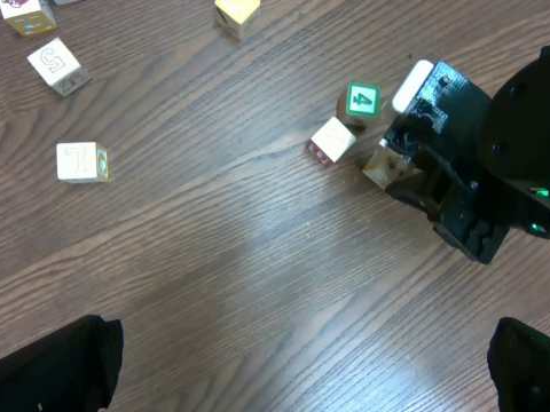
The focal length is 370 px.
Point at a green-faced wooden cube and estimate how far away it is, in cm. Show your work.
Position in the image: (360, 97)
Edges: (338, 104), (378, 104)
Span in the image = 378 − 338 = 40 px
True span ≈ 3.6 cm
Depth = focal length × true span / span in the image = 370 × 3.6 / 40 = 33.3 cm
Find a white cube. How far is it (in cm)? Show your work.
Position in the image: (54, 62)
Edges: (44, 80), (72, 56)
Span in the image = √((72 − 44)² + (80 − 56)²) = 37 px
True span ≈ 3.0 cm
Depth = focal length × true span / span in the image = 370 × 3.0 / 37 = 30.0 cm
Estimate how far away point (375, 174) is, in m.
0.34
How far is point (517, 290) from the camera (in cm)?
37.9
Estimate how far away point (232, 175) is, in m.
0.35
